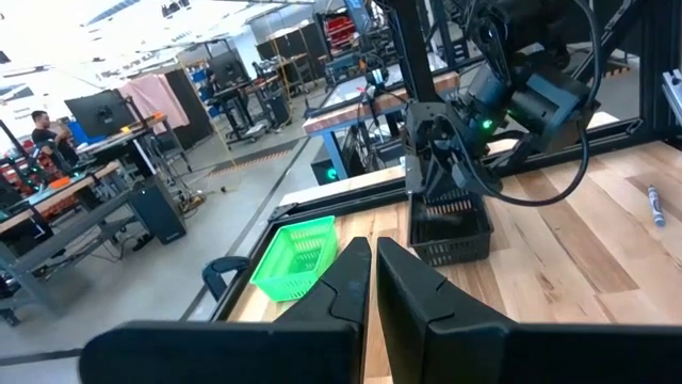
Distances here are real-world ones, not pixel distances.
The segment joining point (131,131) and point (122,129) has a length of 0.11 m.
Weighing point (122,129) against point (331,188) for camera distance, the nearer is point (331,188).
The photo places point (598,138) at a depth of 0.62 m.
Of point (122,313) and point (482,143), the camera is farther from point (122,313).
The depth of point (214,54) minus the depth of point (131,131) comes out to 1.36 m.
A straight line from point (598,138) to point (482,143) would be 0.35 m long.
